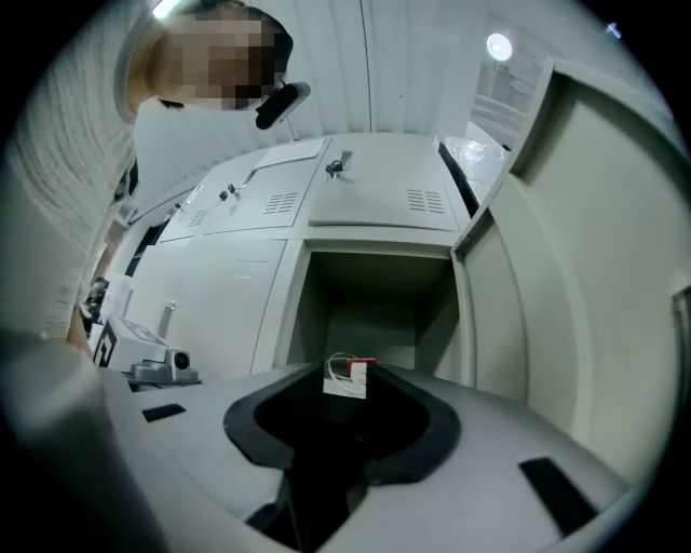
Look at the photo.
1. Range to the spot at column 391, row 302? A rough figure will do. Tell me briefly.
58 centimeters.
2. Out of the spot at column 491, row 328 and the spot at column 251, row 239, which is closer in? Tell me briefly.
It's the spot at column 491, row 328.
3. Which object, the spot at column 414, row 245 or the spot at column 466, row 380, has more distance to the camera? Tell me briefly.
I think the spot at column 414, row 245.
4. Checking: how far is the spot at column 279, row 172 from my camera right now? A rough figure will do. Tell me briefly.
Maybe 38 centimeters.
5. What's the distance from my viewpoint to the spot at column 479, row 262? A rough figure will do. Tell me briefly.
18 centimeters or so.
